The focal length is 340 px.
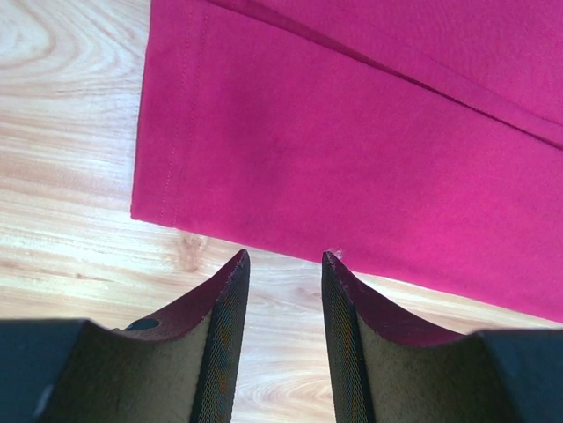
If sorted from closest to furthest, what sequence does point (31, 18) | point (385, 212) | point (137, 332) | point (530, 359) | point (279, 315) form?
point (530, 359) → point (137, 332) → point (31, 18) → point (385, 212) → point (279, 315)

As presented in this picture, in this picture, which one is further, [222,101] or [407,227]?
[407,227]

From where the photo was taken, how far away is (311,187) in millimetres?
193

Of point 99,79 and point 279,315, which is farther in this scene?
point 279,315

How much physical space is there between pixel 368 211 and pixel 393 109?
0.195 ft

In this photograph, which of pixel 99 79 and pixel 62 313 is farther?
pixel 62 313

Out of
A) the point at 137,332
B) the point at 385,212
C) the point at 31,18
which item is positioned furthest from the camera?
the point at 385,212

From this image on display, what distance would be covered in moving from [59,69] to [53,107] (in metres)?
0.02

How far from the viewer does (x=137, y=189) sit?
18.1 cm

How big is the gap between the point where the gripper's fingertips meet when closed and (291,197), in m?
0.06

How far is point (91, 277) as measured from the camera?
0.20 metres

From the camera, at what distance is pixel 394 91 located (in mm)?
175

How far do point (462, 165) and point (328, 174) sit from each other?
0.08 m

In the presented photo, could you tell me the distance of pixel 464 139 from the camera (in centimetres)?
19.0

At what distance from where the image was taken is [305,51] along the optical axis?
0.530 feet

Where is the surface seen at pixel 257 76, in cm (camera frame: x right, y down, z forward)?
(-1.5, -6.6, 16.5)

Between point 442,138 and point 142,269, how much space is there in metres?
0.19

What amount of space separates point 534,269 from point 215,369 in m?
0.25

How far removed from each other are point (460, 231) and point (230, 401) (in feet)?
0.58

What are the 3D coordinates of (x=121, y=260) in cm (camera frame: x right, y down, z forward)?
(-9.8, 2.7, 20.2)

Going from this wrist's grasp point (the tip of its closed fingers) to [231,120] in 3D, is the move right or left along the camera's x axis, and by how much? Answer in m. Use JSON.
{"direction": "left", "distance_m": 0.027}

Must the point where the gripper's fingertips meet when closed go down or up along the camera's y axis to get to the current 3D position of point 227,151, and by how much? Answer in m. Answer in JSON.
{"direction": "up", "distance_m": 0.053}

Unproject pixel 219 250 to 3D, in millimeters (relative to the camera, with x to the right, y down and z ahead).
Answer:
(-41, 22, 207)

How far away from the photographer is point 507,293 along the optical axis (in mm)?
245

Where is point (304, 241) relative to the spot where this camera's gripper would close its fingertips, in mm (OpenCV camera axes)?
(12, -4, 59)

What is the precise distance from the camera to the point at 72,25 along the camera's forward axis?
14.8 cm

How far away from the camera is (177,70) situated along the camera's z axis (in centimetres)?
15.9
